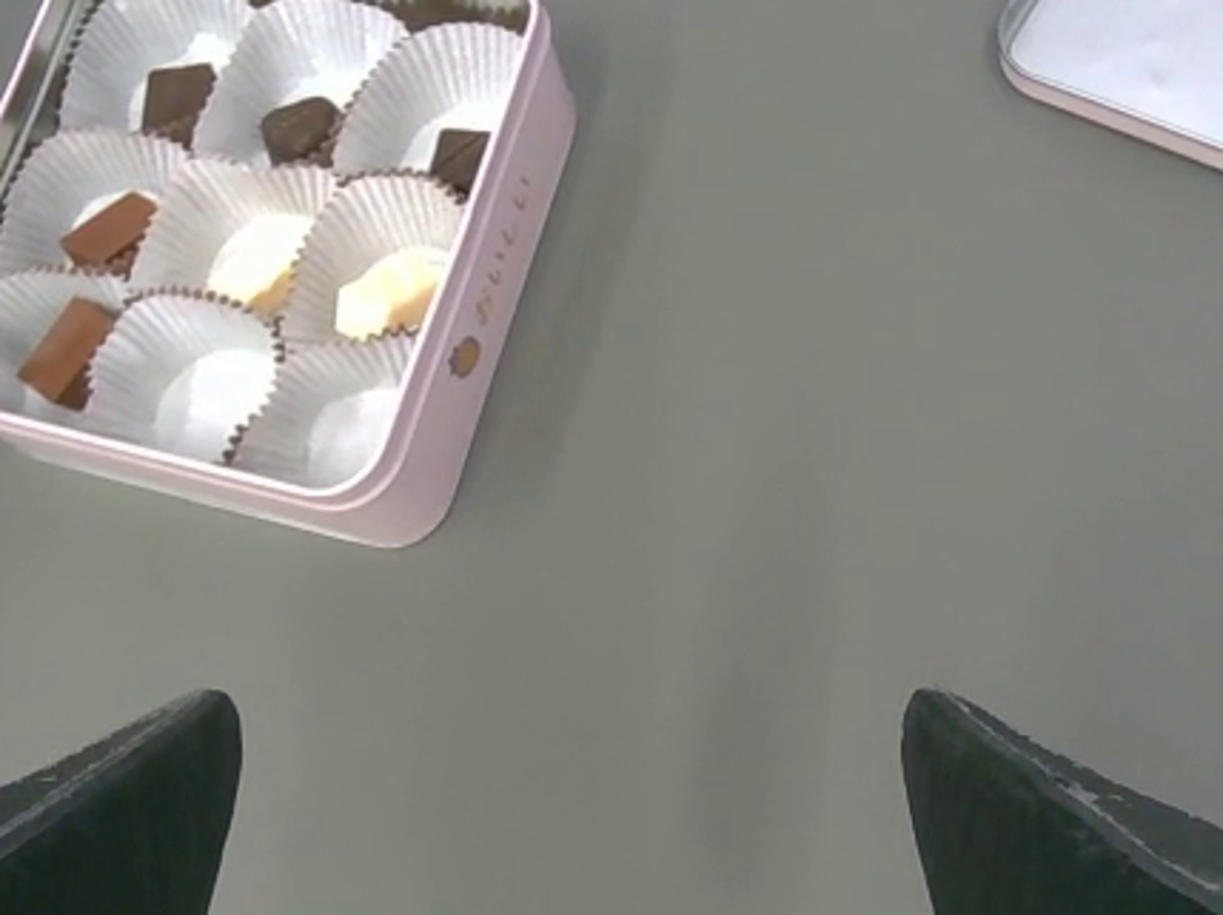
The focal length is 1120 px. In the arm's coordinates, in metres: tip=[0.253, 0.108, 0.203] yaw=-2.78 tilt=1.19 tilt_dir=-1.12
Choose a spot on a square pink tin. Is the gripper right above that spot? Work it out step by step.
Square pink tin: at (403, 494)
Going straight down, the gripper lands at: (708, 824)
Offset right in the image ≈ -0.085 m
Offset up in the image ≈ 0.094 m
Image right, in the arm's axes = (cos(yaw), sin(yaw)) = (cos(-2.78), sin(-2.78)) = (-0.935, -0.354)
Image up, in the arm's axes = (-sin(yaw), cos(yaw)) = (0.354, -0.935)
Move = offset right × image right + offset up × image up = -0.085 × (-0.935, -0.354) + 0.094 × (0.354, -0.935) = (0.113, -0.058) m
Target = tip + move = (0.253, 0.108) + (0.113, -0.058) = (0.366, 0.050) m
Length of the move = √(0.113² + (-0.058)²) = 0.127 m
Lined up (within 0.02 m)? 0.127 ≥ 0.02, so no
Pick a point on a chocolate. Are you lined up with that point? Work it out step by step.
Chocolate: at (55, 369)
Going straight down, the gripper lands at: (708, 824)
Offset right in the image ≈ -0.219 m
Offset up in the image ≈ 0.154 m
Image right, in the arm's axes = (cos(yaw), sin(yaw)) = (cos(-2.78), sin(-2.78)) = (-0.935, -0.354)
Image up, in the arm's axes = (-sin(yaw), cos(yaw)) = (0.354, -0.935)
Move = offset right × image right + offset up × image up = -0.219 × (-0.935, -0.354) + 0.154 × (0.354, -0.935) = (0.259, -0.066) m
Target = tip + move = (0.253, 0.108) + (0.259, -0.066) = (0.512, 0.042) m
Length of the move = √(0.259² + (-0.066)²) = 0.267 m
Lined up (within 0.02 m)? 0.267 ≥ 0.02, so no
